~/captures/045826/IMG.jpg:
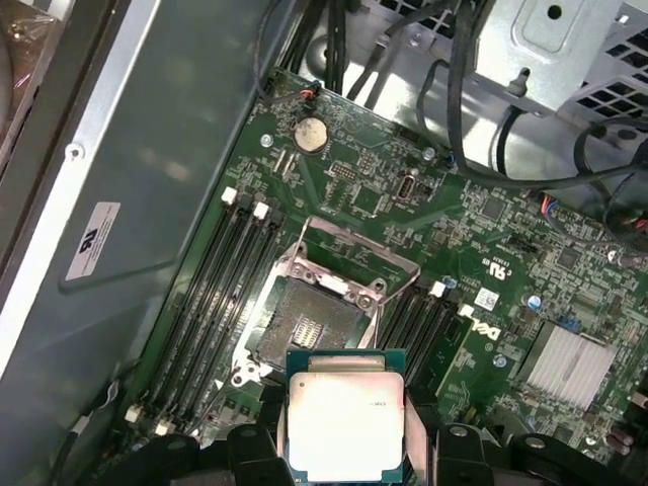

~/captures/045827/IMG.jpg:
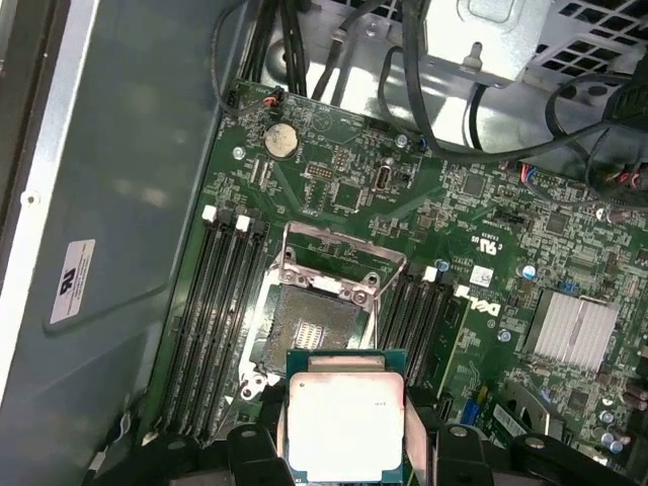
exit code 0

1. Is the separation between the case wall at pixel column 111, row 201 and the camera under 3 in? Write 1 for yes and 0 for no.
0
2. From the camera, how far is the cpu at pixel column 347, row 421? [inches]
5.6
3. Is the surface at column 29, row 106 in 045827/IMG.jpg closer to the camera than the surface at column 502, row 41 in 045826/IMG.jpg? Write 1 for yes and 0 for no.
1
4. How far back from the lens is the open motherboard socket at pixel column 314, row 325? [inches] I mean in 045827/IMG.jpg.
10.1
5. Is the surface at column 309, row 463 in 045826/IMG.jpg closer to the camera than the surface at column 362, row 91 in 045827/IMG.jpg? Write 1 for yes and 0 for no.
1
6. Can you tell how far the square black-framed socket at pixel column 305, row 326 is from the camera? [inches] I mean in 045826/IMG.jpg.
10.1
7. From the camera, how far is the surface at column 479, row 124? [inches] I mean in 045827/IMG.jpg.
10.3
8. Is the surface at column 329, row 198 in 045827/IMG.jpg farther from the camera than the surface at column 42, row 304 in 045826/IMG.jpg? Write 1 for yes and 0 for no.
1
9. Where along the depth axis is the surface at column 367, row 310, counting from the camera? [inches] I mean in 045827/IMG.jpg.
10.1
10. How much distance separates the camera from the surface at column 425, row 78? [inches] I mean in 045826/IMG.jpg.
10.3
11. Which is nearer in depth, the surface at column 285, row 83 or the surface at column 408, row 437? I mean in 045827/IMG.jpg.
surface at column 408, row 437
